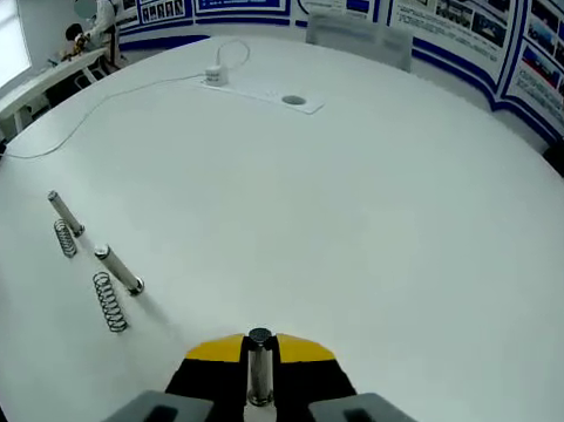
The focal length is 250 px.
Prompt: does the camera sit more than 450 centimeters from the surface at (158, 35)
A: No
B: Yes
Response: A

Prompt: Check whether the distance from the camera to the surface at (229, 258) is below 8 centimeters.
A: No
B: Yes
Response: A

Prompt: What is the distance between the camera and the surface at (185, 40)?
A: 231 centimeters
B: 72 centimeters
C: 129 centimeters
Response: A

